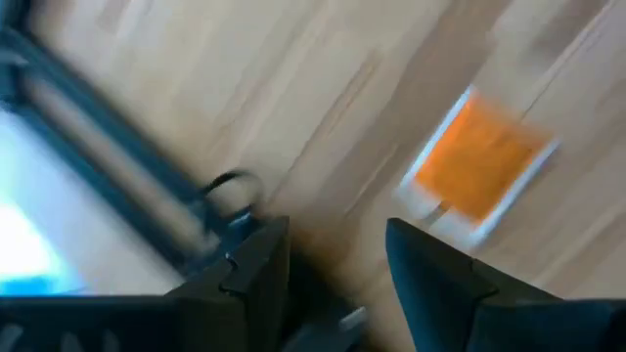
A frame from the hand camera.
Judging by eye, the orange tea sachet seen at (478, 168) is 8.4 in from the camera.
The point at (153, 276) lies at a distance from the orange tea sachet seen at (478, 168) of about 11.3 in.
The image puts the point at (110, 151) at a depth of 11.7 in.
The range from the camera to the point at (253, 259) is 2.8 in.
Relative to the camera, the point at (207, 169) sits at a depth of 10.8 in.
